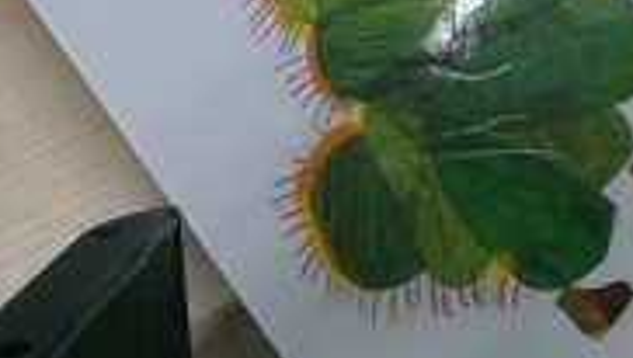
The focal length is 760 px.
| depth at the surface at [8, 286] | 4.4 inches |
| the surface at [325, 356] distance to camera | 3.5 inches |
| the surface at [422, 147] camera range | 3.5 inches |
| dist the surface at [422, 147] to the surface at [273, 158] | 0.8 inches |
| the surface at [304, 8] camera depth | 3.8 inches |
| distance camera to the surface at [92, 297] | 2.8 inches |
